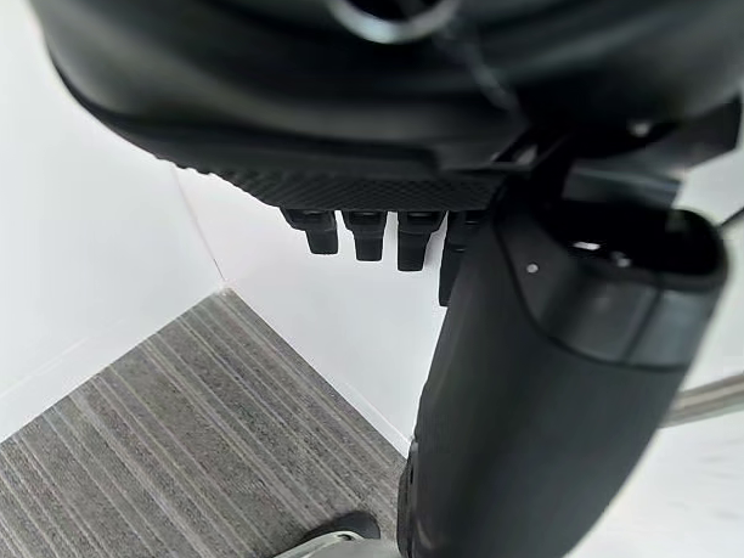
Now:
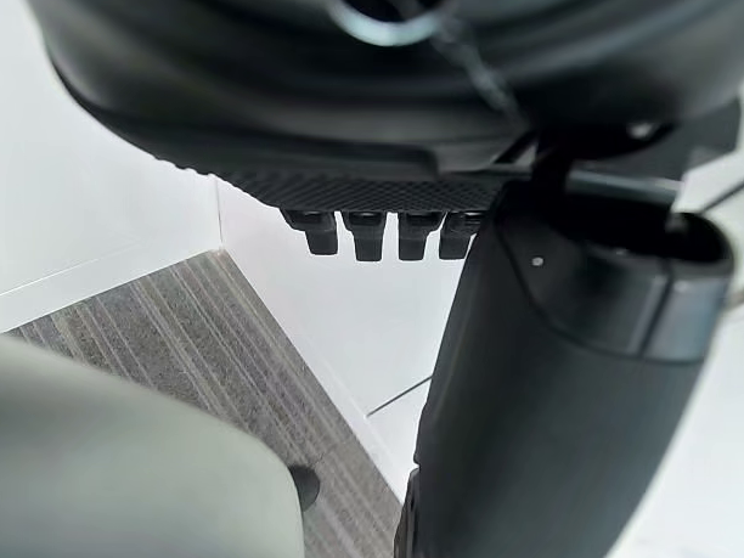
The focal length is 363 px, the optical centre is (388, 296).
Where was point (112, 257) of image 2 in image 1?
[112, 324]
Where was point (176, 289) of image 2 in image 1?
[188, 341]
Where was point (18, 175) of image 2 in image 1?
out of view
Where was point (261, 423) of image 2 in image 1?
[301, 464]
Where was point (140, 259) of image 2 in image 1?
[143, 319]
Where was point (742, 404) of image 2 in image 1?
out of view
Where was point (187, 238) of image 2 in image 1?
[185, 286]
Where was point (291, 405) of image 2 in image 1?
[328, 438]
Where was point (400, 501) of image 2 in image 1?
hidden
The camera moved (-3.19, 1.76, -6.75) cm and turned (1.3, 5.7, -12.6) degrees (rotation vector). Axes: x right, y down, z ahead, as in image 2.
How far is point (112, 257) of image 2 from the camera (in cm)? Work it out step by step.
In image 1: (112, 324)
Lens distortion: small
Corrected for the turn = (112, 324) rotated by (-1.3, -5.7, 12.6) degrees = (50, 265)
Disparity in x = 50 - 112 = -62 px
Pixels from centre = 50 - 388 = -338 px
Depth = (focal length * move right - pixels from centre * move ahead) / disparity = (363 * (-3.19) - (-338) * (-6.75)) / (-62) = (-1157.97 - 2281.5) / (-62) = -3439.47 / (-62) = 55.5 cm
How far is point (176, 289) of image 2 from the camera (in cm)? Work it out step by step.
In image 1: (188, 341)
Lens distortion: small
Corrected for the turn = (188, 341) rotated by (-1.3, -5.7, 12.6) degrees = (131, 301)
Disparity in x = 131 - 176 = -45 px
Pixels from centre = 131 - 388 = -257 px
Depth = (focal length * move right - pixels from centre * move ahead) / disparity = (363 * (-3.19) - (-257) * (-6.75)) / (-45) = (-1157.97 - 1734.75) / (-45) = -2892.72 / (-45) = 64.3 cm
